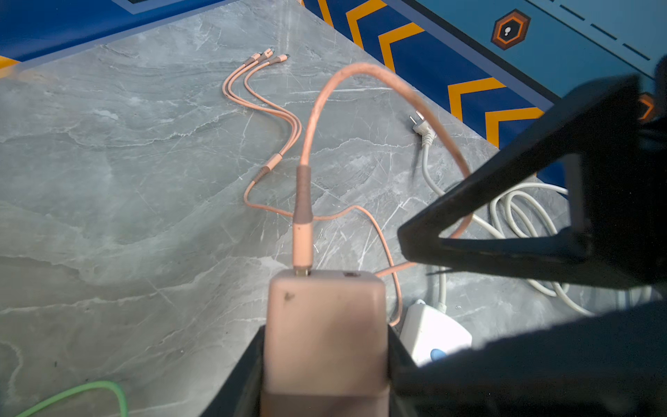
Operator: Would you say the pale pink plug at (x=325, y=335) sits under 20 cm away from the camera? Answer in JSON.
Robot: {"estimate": true}
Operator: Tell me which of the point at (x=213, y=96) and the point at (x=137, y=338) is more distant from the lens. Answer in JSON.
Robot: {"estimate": "point at (x=213, y=96)"}
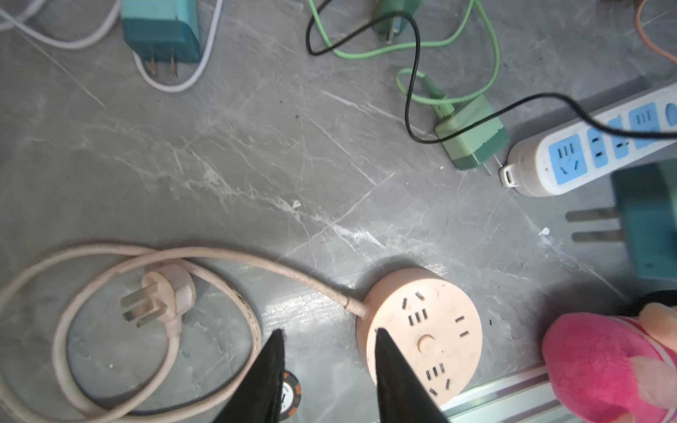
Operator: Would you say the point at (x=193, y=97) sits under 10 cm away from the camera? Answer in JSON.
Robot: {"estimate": false}
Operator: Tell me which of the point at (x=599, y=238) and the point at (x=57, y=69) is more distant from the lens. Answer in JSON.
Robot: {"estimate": "point at (x=599, y=238)"}
